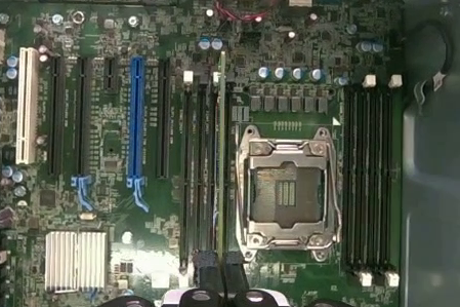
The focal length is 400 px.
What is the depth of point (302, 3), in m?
0.288
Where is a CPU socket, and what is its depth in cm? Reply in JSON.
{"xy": [287, 205], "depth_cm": 31.1}
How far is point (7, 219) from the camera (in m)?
0.303
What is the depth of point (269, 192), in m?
0.310
